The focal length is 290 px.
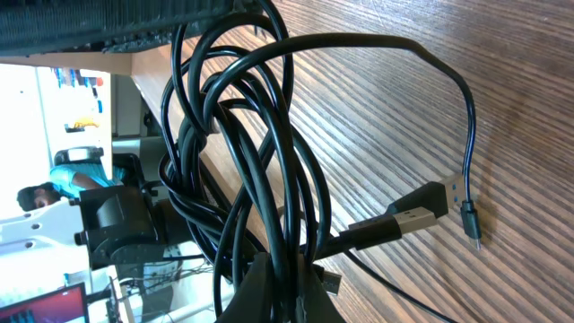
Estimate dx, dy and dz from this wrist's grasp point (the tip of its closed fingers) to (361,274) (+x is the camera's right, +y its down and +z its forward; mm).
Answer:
(62, 56, 136)

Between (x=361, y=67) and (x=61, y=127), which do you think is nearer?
(x=361, y=67)

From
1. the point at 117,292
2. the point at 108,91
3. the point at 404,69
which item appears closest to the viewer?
the point at 404,69

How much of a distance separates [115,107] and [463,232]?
2161 millimetres

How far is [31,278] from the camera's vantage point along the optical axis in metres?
0.27

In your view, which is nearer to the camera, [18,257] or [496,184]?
[496,184]

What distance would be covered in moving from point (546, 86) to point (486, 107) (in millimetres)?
25

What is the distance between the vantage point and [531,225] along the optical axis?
14.2 cm

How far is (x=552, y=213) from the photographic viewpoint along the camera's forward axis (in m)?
0.14

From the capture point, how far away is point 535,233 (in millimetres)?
142

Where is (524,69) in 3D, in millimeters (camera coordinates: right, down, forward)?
(115, -44, 138)

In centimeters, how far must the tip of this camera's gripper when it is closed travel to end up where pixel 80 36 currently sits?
9.2

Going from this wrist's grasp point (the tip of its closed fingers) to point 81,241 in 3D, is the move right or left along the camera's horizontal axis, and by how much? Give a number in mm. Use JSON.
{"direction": "left", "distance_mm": 198}

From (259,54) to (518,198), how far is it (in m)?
0.15

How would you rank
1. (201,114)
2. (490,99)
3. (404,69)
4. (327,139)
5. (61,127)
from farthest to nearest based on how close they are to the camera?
(61,127) > (327,139) > (404,69) > (490,99) > (201,114)

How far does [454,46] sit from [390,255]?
141 mm

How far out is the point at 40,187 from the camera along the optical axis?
213.0 cm

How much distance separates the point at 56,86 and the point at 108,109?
1.642 ft

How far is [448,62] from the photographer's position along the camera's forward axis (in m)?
0.16

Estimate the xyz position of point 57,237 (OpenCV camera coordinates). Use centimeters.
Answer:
(-21.6, 7.3, 27.4)

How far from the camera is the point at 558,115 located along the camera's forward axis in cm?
13.0

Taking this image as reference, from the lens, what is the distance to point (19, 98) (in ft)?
6.07

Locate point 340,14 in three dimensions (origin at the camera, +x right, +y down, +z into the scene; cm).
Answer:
(4.2, -11.0, 21.7)

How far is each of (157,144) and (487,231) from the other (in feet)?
8.12

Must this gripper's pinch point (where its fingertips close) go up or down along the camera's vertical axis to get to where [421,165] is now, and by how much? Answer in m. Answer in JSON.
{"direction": "up", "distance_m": 0.032}

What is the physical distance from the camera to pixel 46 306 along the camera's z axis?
1194 millimetres
